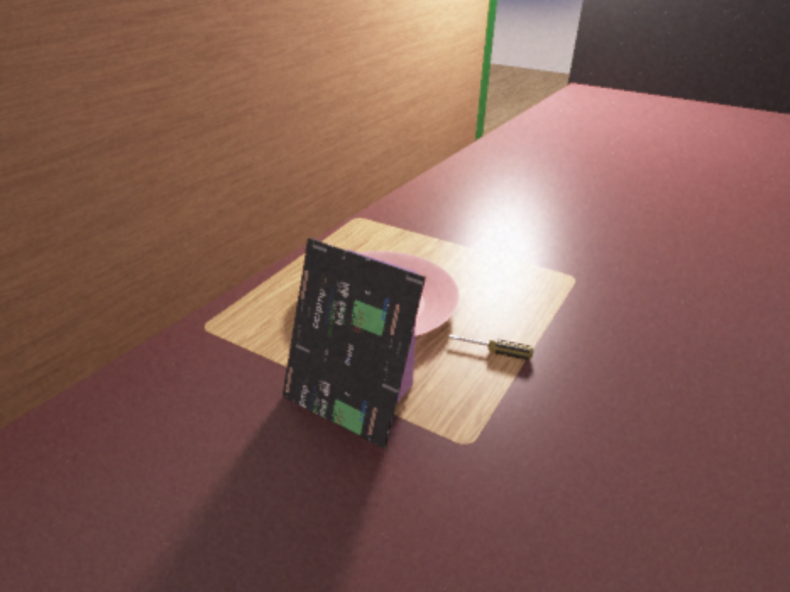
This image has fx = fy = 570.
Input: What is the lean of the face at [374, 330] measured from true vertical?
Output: 21 deg.
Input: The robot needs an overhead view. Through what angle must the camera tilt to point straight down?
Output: 56 deg.
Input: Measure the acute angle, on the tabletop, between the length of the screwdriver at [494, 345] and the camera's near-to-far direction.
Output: 73 deg.
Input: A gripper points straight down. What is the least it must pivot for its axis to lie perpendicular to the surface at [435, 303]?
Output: 22 deg.
